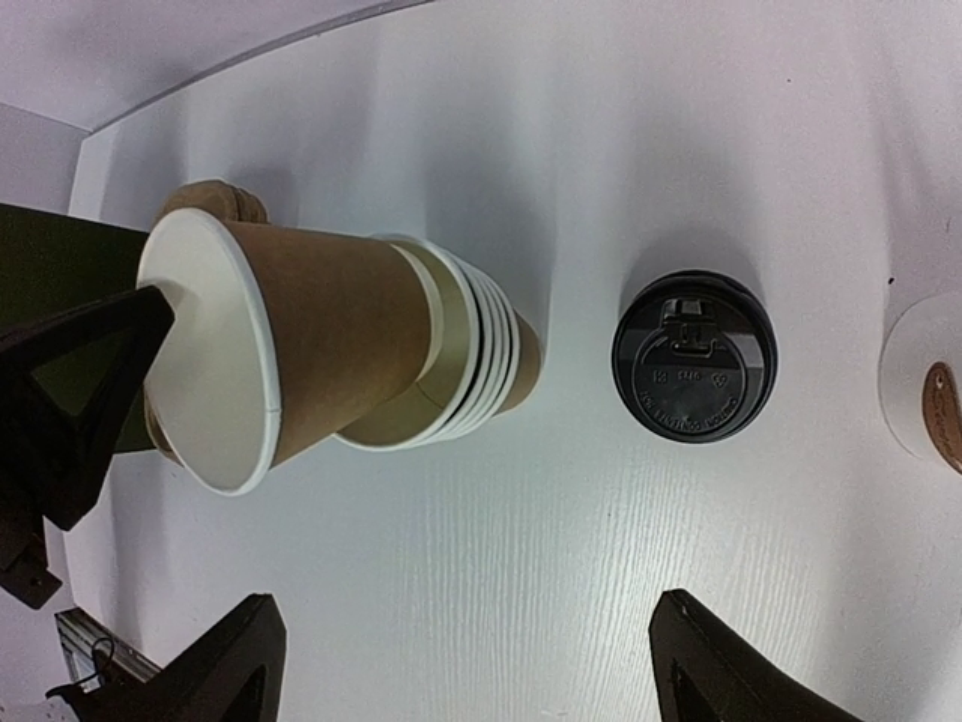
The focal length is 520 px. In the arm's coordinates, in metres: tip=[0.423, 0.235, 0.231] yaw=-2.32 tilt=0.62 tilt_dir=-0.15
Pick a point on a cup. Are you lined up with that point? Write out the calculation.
Cup: pixel (286, 346)
Spot straight below the gripper: (608, 455)
Gap right in the picture ≈ -0.051 m
Gap up in the picture ≈ 0.058 m
Picture right, in the arm's axes = (cos(yaw), sin(yaw)) = (cos(-2.32), sin(-2.32)) = (-0.681, -0.732)
Picture up, in the arm's axes = (-sin(yaw), cos(yaw)) = (0.732, -0.681)
Move = gap right × picture right + gap up × picture up = -0.051 × (-0.681, -0.732) + 0.058 × (0.732, -0.681) = (0.077, -0.002) m
New position = tip + move = (0.423, 0.235) + (0.077, -0.002) = (0.500, 0.233) m
Length of the move = √(0.077² + (-0.002)²) = 0.077 m
Lined up (within 0.02 m)? 0.077 ≥ 0.02, so no
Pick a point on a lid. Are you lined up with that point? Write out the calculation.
Lid: pixel (693, 358)
Spot straight below the gripper: (608, 455)
Gap right in the picture ≈ 0.051 m
Gap up in the picture ≈ 0.057 m
Picture right, in the arm's axes = (cos(yaw), sin(yaw)) = (cos(-2.32), sin(-2.32)) = (-0.681, -0.732)
Picture up, in the arm's axes = (-sin(yaw), cos(yaw)) = (0.732, -0.681)
Move = gap right × picture right + gap up × picture up = 0.051 × (-0.681, -0.732) + 0.057 × (0.732, -0.681) = (0.007, -0.076) m
New position = tip + move = (0.423, 0.235) + (0.007, -0.076) = (0.430, 0.159) m
Length of the move = √(0.007² + (-0.076)²) = 0.076 m
Lined up (within 0.02 m)? 0.076 ≥ 0.02, so no
